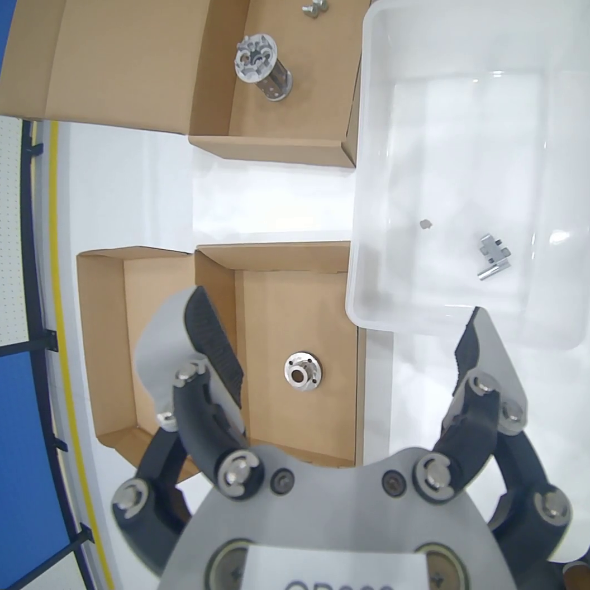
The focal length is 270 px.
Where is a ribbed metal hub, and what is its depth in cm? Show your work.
Pixel: (261, 71)
Edge pixels: (240, 79), (278, 60)
Apparent size = sqrt((278 - 240)**2 + (79 - 60)**2) = 42 px
True size ~ 4.9 cm
Depth = focal length * true size / apparent size = 270 * 4.9 / 42 = 31.5 cm
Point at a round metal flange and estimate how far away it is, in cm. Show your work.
Pixel: (303, 371)
Edge pixels: (283, 368), (322, 374)
Apparent size = sqrt((322 - 283)**2 + (374 - 368)**2) = 39 px
True size ~ 5.4 cm
Depth = focal length * true size / apparent size = 270 * 5.4 / 39 = 37.4 cm
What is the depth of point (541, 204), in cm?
27.4
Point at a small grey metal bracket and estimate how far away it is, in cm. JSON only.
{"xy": [494, 258], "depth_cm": 28.7}
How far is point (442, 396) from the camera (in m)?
0.319
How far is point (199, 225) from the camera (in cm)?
40.3
